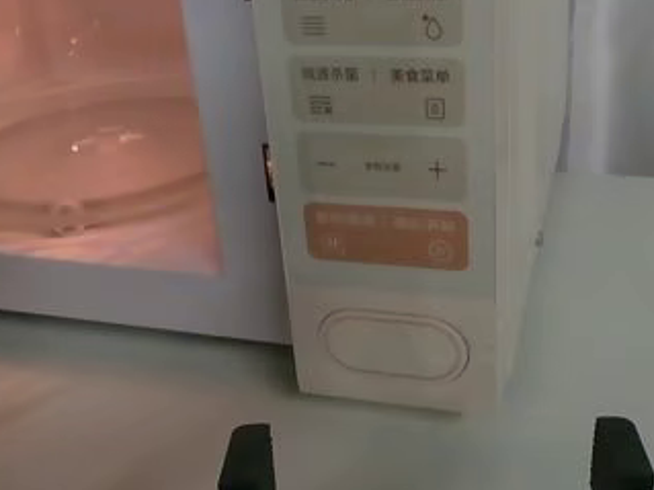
The depth of the oval button is 30.4 cm.
The object referred to as the oval button is roughly 5.6 cm long.
